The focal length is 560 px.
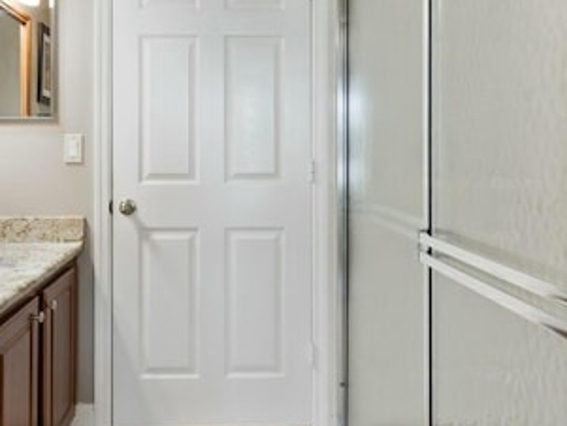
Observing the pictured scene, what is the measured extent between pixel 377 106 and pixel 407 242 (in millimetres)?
457

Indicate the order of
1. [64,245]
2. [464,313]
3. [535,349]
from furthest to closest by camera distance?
1. [64,245]
2. [464,313]
3. [535,349]

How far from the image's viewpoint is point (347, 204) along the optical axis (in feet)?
7.08

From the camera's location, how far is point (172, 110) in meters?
2.17

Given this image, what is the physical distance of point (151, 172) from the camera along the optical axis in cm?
219

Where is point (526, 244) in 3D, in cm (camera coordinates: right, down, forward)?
(38, 4, 94)

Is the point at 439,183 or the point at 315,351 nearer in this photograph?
the point at 439,183

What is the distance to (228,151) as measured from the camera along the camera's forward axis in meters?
2.23

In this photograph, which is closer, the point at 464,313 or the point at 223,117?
the point at 464,313

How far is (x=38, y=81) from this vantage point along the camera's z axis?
2.07 meters

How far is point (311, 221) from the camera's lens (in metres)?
2.28

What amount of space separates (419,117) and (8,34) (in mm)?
1611

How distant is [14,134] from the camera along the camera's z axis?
2103 mm

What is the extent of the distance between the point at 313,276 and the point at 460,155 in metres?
1.22

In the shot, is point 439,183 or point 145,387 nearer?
point 439,183

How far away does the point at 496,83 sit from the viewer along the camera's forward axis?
3.28 feet

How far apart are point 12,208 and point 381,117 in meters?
1.46

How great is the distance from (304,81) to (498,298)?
139 centimetres

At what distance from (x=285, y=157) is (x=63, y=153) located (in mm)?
891

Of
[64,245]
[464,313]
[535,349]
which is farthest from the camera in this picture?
[64,245]

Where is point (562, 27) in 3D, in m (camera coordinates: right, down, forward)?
(0.39, -0.26, 0.81)

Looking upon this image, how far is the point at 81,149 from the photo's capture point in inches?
84.7

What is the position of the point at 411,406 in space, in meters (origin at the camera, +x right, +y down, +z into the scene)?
(0.31, 0.48, 1.52)
